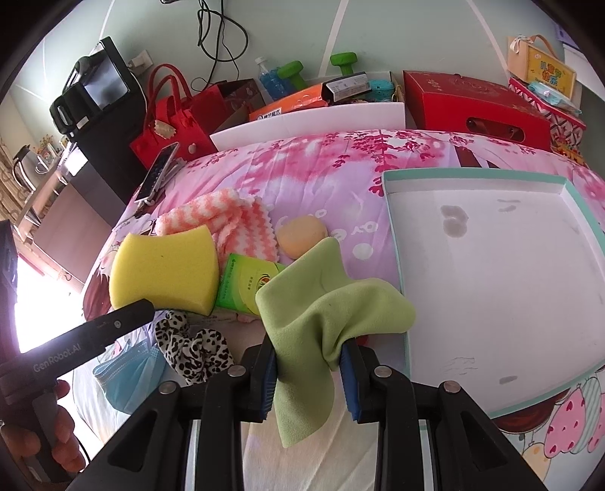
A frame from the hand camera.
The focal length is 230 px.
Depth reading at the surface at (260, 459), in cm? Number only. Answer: 13.3
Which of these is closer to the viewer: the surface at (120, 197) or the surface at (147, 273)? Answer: surface at (147, 273)
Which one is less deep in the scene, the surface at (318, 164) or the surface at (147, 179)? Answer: surface at (318, 164)
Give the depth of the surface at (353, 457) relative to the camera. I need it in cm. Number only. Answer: 12.1
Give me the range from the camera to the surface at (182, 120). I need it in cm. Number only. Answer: 41.9
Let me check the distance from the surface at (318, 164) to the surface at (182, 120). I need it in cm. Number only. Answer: 39.5
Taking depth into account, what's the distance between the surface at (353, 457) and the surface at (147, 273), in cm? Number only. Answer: 21.0
